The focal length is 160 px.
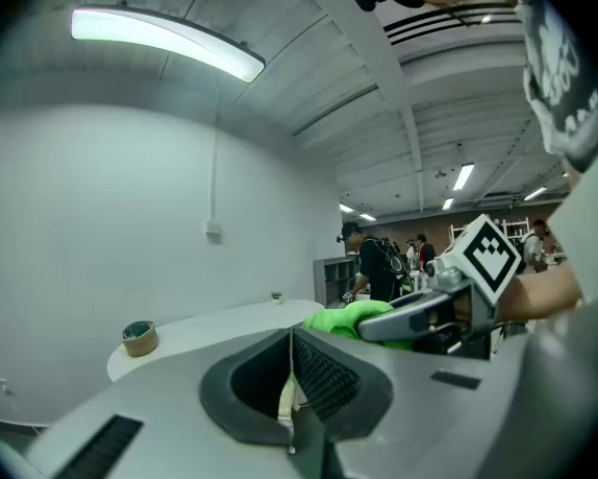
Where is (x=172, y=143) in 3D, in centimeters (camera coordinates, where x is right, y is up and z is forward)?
(-86.7, 69.2, 81.4)

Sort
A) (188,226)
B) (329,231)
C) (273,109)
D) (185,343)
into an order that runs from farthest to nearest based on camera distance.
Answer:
1. (329,231)
2. (273,109)
3. (188,226)
4. (185,343)

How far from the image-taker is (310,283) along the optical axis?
67.55 inches

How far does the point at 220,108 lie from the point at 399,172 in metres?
3.15

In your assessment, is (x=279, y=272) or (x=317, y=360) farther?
(x=279, y=272)

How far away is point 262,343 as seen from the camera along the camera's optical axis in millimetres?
80

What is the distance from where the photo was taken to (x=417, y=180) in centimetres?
280.6

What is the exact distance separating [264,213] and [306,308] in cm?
86.0

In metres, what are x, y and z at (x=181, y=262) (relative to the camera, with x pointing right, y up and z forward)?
(-0.724, -0.136, 0.818)

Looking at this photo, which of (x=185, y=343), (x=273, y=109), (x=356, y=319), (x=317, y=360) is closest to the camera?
(x=317, y=360)

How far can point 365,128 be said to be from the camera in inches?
70.25

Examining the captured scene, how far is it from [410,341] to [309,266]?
1.60m

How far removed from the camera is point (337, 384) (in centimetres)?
5.8

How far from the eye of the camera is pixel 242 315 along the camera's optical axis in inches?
34.35

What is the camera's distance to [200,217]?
94.4 cm

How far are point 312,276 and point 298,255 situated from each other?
31.7 centimetres

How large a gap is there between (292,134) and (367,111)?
0.93 metres

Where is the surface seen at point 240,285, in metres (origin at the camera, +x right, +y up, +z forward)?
(-0.441, -0.344, 1.098)

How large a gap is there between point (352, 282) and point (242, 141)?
7.244 feet

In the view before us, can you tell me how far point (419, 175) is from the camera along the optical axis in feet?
8.28

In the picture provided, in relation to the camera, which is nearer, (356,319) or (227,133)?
(356,319)

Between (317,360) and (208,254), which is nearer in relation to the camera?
(317,360)

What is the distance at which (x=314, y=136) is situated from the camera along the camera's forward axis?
66.94 inches
